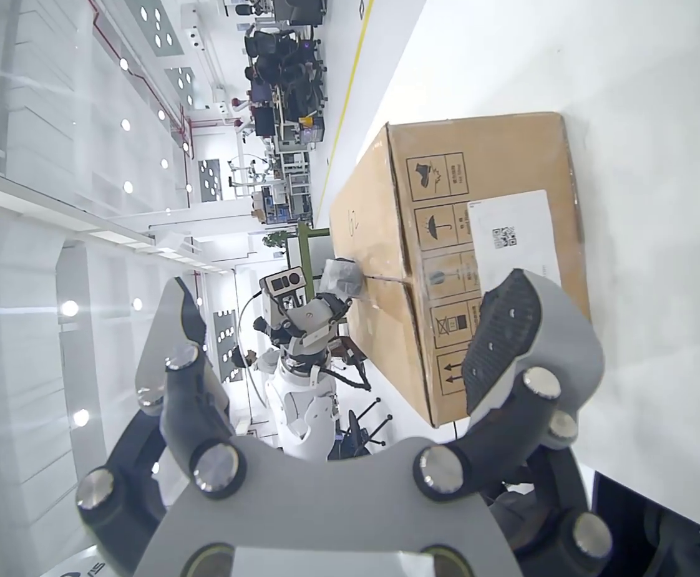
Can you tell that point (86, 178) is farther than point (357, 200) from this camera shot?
Yes

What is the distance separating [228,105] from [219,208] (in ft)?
7.026

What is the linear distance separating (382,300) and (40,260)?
208.54 inches

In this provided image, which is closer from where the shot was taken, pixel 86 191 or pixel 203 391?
pixel 203 391

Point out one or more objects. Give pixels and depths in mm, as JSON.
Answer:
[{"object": "white label", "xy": [515, 226], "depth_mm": 236}]

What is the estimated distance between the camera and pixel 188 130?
5.948 meters

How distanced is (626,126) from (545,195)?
7.0 centimetres

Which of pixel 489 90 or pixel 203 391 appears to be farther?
pixel 489 90

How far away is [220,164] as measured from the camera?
6029mm

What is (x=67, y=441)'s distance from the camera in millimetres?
3932

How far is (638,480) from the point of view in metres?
0.241

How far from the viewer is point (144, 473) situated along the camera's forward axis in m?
0.073

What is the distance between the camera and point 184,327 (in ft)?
0.312

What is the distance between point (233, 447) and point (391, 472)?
33mm

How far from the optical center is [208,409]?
0.244 feet

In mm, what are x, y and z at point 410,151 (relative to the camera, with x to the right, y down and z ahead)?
(44, -102, 214)

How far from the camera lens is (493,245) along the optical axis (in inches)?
9.22

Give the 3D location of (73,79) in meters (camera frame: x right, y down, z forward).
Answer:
(-3.895, -2.913, 3.556)
